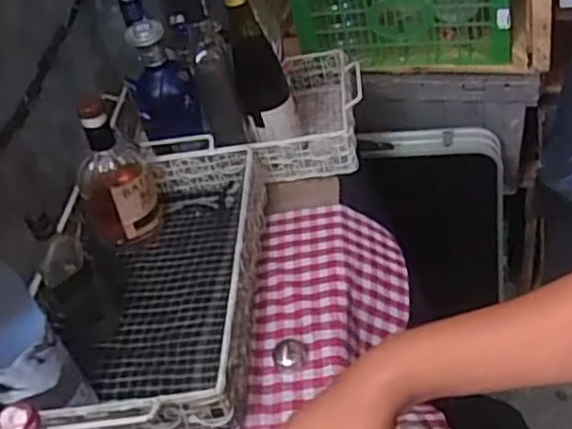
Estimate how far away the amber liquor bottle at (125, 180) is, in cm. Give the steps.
Edges: (88, 99), (136, 242)
Actual size: about 20.1 cm
Size in the image = sqrt((136 - 88)^2 + (242 - 99)^2) = 151 px
Focal length: about 690 px
Distance = focal length * actual size / size in the image = 690 * 20.1 / 151 = 91.8 cm
